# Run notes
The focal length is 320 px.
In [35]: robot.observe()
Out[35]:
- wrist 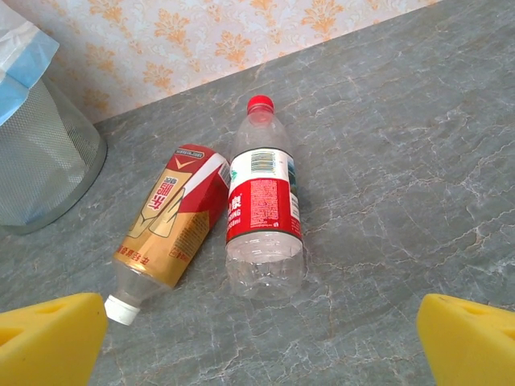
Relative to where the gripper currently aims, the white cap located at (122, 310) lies 122 millimetres left and 142 millimetres down.
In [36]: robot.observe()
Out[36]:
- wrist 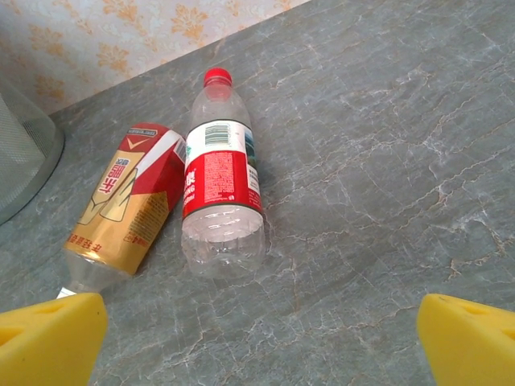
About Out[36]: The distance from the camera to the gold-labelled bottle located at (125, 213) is 270 millimetres.
